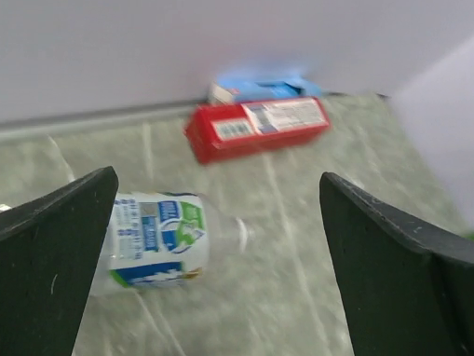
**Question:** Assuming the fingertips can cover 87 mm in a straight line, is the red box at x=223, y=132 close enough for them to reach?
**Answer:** No.

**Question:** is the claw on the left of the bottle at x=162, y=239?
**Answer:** No.

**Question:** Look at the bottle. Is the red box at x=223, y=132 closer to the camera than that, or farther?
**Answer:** farther

